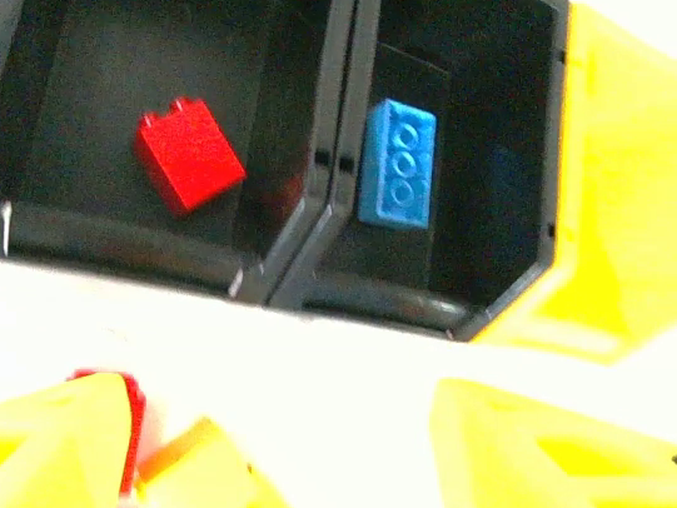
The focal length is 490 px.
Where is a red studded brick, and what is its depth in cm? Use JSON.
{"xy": [189, 155], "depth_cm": 20.9}
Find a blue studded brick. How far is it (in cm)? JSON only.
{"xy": [398, 162], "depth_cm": 26.6}
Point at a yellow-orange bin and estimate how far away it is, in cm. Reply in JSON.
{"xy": [615, 202], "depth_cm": 30.9}
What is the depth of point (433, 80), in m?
0.304
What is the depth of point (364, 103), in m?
0.190
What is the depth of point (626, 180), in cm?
30.5
